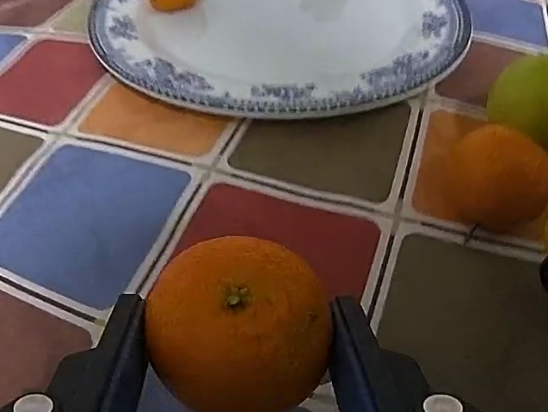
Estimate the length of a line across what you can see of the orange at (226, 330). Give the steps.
True size ~ 3.6 cm
Edges: (144, 330), (331, 330)
Size in the image = 331 - 144 = 187 px
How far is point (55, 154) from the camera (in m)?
0.229
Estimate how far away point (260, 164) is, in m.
0.218
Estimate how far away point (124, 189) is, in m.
0.212
